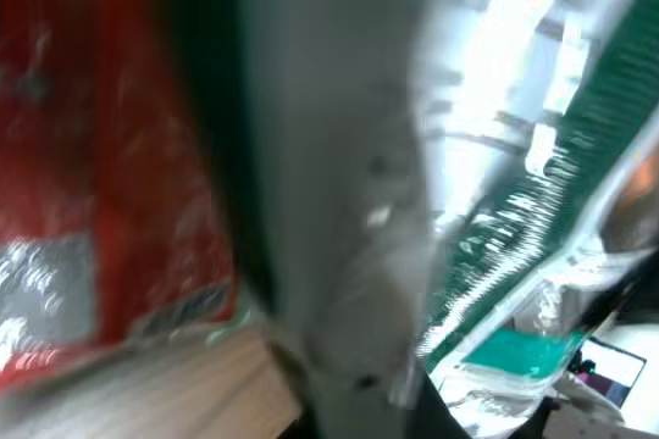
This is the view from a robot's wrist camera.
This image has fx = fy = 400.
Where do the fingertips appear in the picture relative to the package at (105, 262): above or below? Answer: Below.
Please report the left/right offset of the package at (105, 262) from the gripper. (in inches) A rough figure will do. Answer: 3 inches left.
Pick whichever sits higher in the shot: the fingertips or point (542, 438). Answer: The fingertips.
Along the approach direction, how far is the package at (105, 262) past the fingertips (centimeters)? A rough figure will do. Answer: 2 centimeters.
